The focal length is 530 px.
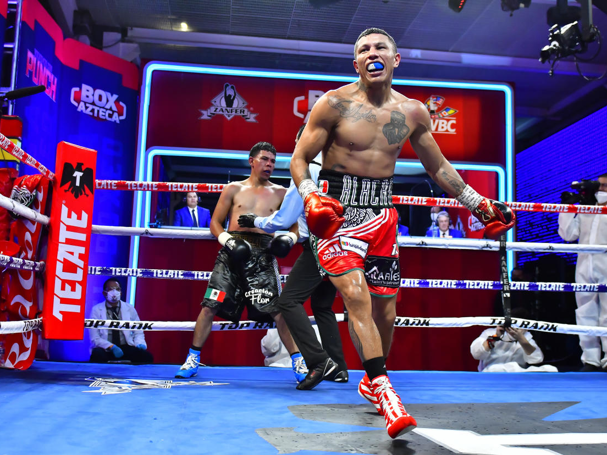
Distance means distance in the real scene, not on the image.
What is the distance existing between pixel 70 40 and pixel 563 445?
5.86 metres

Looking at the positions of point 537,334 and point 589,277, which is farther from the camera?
point 537,334

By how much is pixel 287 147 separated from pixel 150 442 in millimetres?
5184

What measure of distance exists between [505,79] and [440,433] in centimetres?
828

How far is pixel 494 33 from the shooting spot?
7353 mm

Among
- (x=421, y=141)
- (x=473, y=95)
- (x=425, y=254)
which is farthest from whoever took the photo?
(x=473, y=95)

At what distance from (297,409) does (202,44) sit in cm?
673

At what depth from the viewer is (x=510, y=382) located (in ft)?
9.08

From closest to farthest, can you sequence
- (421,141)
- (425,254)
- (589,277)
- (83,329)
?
(421,141) < (83,329) < (589,277) < (425,254)

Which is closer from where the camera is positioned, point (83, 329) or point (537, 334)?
point (83, 329)

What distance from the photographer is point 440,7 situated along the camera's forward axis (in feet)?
21.7

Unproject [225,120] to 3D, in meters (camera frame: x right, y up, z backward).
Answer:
(-0.90, 1.23, -6.10)

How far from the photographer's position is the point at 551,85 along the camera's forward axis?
28.8 feet

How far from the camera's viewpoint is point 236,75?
6.17m

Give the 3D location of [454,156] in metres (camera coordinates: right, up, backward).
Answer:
(1.83, 0.86, -6.44)

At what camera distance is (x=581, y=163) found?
8315 millimetres

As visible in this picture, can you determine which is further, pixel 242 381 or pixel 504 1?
pixel 504 1

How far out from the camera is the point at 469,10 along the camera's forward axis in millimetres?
6751

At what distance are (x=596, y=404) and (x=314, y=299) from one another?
1.25 meters

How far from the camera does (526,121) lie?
1026 centimetres

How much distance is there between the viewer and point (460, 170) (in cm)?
681

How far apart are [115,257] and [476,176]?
4.56m

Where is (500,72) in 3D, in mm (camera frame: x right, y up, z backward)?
(3131, 2466, -8483)
